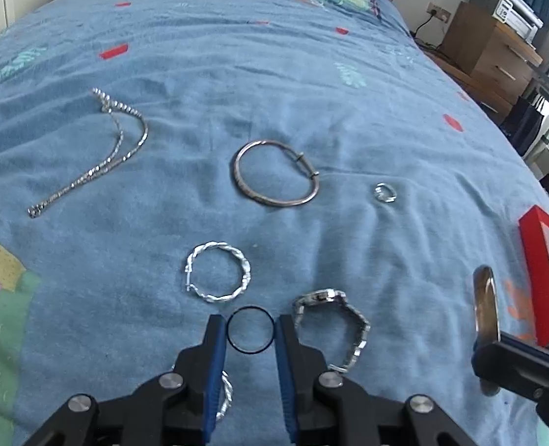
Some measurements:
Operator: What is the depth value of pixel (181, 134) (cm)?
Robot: 23.8cm.
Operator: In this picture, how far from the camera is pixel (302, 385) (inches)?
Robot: 2.9in.
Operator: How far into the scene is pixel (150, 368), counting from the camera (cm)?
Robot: 13.7cm.
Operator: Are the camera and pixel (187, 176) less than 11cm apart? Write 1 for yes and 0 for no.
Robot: 0
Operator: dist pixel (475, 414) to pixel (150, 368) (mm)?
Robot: 224mm.
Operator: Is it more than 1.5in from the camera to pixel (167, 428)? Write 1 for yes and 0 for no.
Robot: 1
